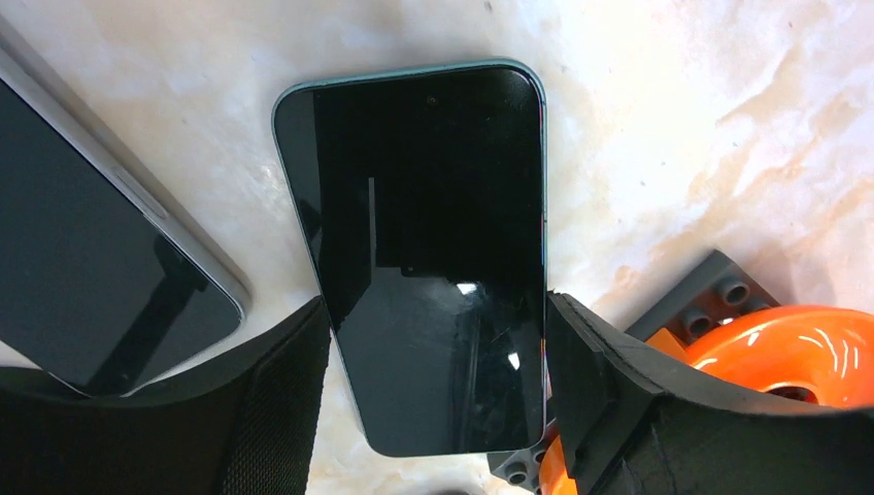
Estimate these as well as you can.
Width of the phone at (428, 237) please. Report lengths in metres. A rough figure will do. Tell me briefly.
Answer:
To fit around the phone at (428, 237), the fingers should spread 0.07 m.
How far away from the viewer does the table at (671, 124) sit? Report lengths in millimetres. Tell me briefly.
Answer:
The distance between the lens and the table at (671, 124) is 135 mm.
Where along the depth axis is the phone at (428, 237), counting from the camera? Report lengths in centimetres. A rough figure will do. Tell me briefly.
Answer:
Along the camera's viewing axis, the phone at (428, 237) is 13 cm out.
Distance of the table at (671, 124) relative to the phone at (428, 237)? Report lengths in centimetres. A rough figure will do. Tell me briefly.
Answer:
distance from the phone at (428, 237) to the table at (671, 124) is roughly 8 cm
